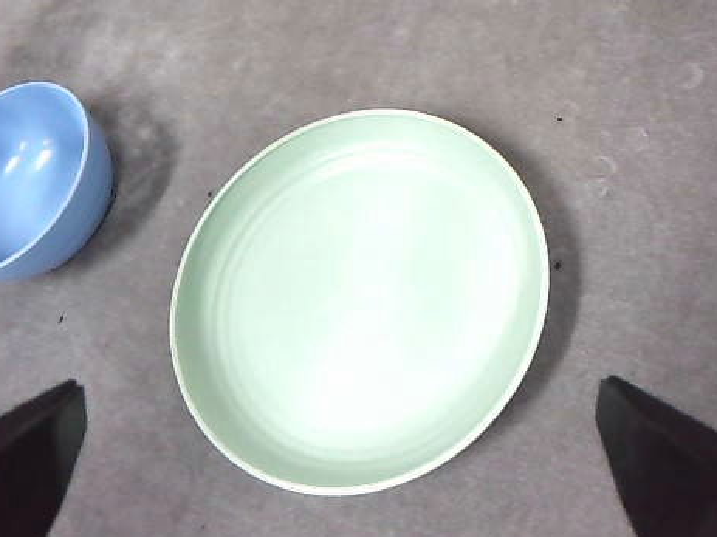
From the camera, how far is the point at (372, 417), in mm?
It's roughly 341 mm from the lens.
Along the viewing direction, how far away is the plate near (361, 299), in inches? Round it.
14 in.
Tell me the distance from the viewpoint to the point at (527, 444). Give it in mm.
Roughly 316 mm.
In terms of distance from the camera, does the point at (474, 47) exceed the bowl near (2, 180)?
No.
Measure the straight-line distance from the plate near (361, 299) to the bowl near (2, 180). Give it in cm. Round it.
Straight line: 28 cm.
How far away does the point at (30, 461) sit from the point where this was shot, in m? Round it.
Roughly 0.10 m from the viewpoint.
